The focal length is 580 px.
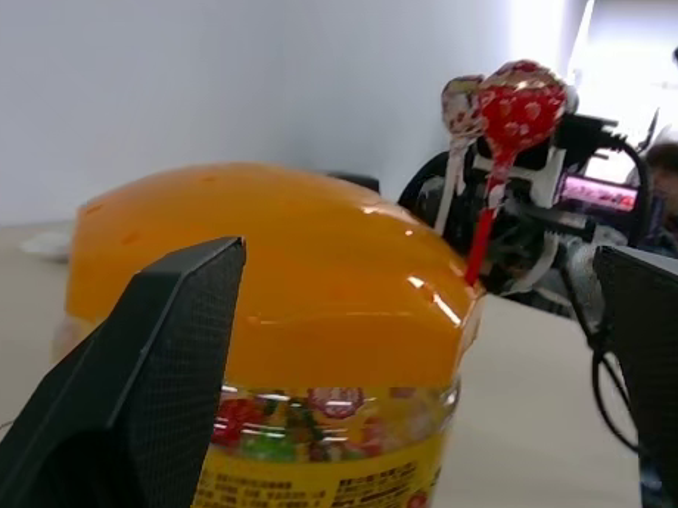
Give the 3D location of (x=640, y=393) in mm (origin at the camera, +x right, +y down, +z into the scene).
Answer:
(45, 21, 85)

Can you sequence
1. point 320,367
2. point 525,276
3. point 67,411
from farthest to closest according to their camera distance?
point 525,276
point 320,367
point 67,411

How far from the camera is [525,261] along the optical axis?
28.1 centimetres

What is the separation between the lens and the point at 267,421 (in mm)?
142

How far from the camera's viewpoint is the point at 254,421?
14.2 centimetres

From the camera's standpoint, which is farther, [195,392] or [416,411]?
[416,411]

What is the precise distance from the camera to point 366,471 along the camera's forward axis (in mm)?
153

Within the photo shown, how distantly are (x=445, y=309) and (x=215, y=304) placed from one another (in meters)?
0.086

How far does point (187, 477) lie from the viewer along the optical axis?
3.09 inches

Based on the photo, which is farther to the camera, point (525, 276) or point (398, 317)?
point (525, 276)

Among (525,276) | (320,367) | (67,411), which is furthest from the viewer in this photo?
(525,276)

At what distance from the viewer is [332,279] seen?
0.483 ft

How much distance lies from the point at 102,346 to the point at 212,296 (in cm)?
2.3

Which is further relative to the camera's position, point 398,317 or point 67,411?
point 398,317

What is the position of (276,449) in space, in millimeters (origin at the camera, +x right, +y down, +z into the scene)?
(-15, 47, 143)

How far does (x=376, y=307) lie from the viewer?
0.148 m

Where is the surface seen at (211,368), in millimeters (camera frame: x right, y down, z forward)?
(-19, 17, 89)

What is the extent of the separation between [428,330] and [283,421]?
44 mm

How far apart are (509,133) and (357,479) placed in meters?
0.102

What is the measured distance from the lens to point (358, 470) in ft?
0.498

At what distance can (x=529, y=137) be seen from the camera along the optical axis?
16.0 cm

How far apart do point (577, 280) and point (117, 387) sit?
0.314 meters

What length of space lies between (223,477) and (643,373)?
0.101m
